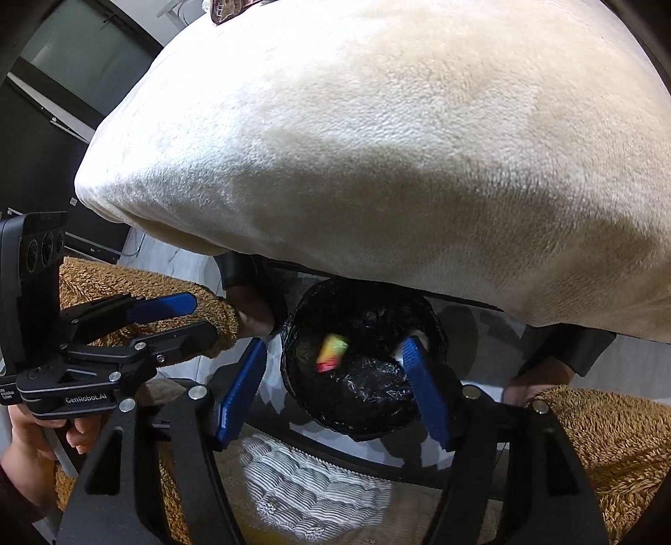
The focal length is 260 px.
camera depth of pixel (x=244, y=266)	0.498 metres
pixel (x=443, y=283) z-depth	0.146 metres
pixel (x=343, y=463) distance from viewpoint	0.372 metres
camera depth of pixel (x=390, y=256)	0.125 metres
